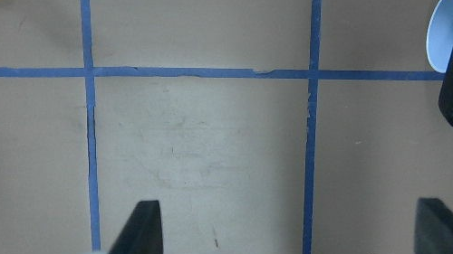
From the end effector's own viewpoint, up or down to point at the cup seen at (446, 17)? Tell me briefly. Looks like up.
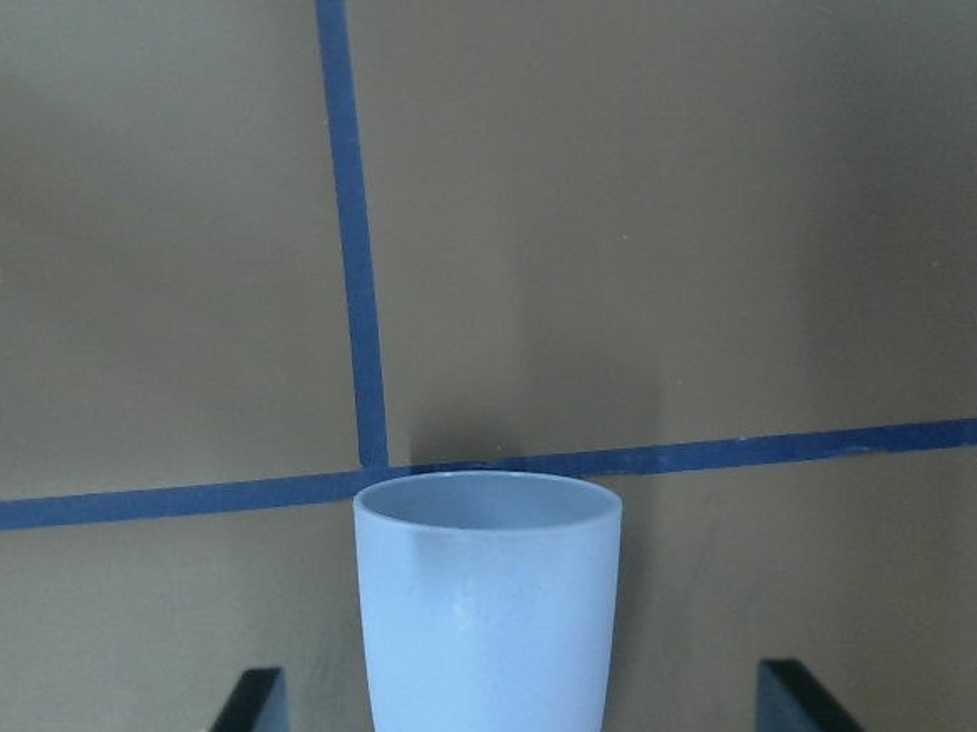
From the end effector's own viewpoint, up or down to point at the cup seen at (491, 567)? Tell me briefly. Looks like up.
